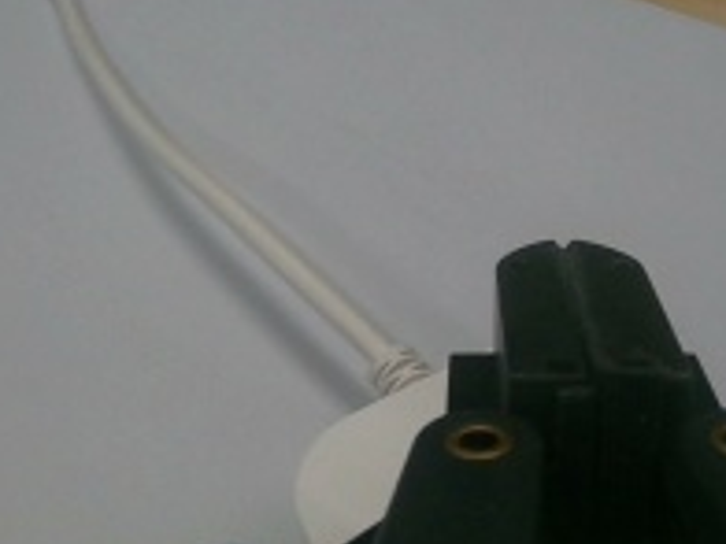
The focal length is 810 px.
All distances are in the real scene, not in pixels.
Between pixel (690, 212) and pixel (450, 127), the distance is 8 cm.
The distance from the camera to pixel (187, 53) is 31 cm.
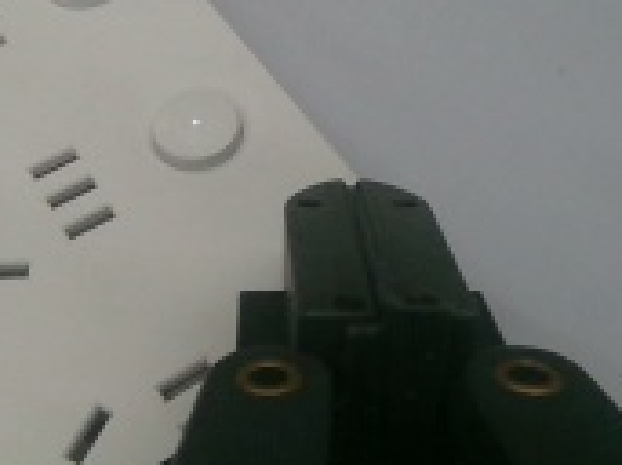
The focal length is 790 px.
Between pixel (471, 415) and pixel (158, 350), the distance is 5 cm.
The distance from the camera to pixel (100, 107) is 13 cm.
